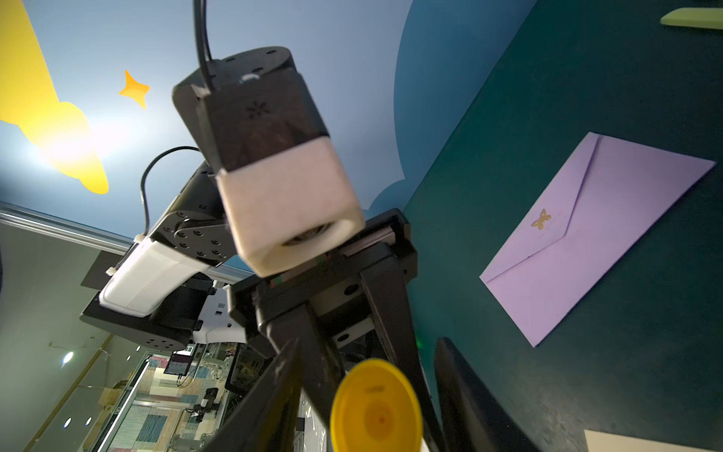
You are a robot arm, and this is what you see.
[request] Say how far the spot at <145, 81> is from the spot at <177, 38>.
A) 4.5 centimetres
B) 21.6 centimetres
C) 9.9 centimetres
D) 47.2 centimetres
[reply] C
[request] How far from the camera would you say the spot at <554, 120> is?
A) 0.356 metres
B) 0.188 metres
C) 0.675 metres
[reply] A
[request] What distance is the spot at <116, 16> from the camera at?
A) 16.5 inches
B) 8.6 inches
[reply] A
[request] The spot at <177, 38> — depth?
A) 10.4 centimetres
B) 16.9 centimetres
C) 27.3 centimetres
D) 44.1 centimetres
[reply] D
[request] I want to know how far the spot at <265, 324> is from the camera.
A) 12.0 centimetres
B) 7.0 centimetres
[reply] A
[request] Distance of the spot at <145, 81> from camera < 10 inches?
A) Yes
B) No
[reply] B
